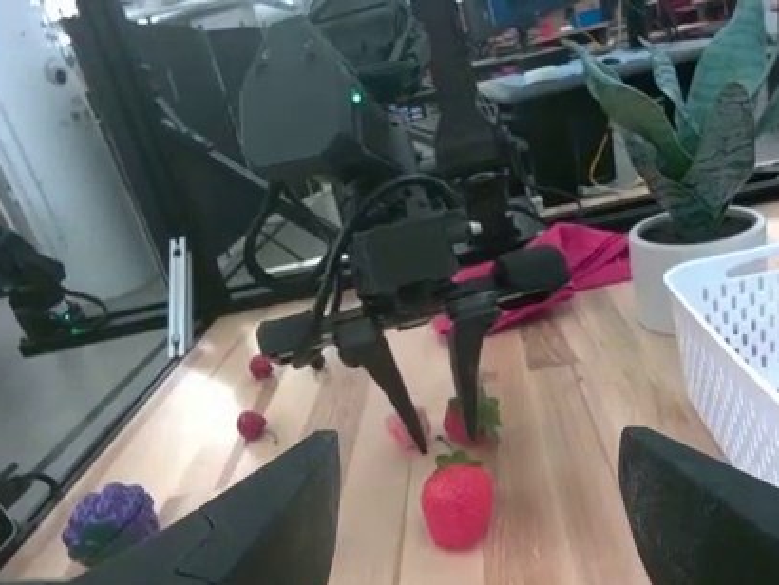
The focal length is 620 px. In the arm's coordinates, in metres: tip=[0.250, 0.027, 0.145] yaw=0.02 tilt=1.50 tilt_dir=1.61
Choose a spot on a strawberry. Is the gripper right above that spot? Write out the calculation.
Strawberry: pixel (455, 422)
Going straight down, the gripper lands: below the image
Gap right in the image ≈ -0.018 m
Gap up in the image ≈ 0.258 m
Image right, in the arm's axes = (cos(yaw), sin(yaw)) = (cos(0.02), sin(0.02)) = (1.000, 0.020)
Image up, in the arm's axes = (-sin(yaw), cos(yaw)) = (-0.020, 1.000)
Move = gap right × image right + gap up × image up = -0.018 × (1.000, 0.020) + 0.258 × (-0.020, 1.000) = (-0.023, 0.258) m
Target = tip + move = (0.250, 0.027) + (-0.023, 0.258) = (0.227, 0.285) m
Distance to move = √((-0.023)² + 0.258²) = 0.259 m
Lined up (within 0.02 m)? 0.259 ≥ 0.02, so no
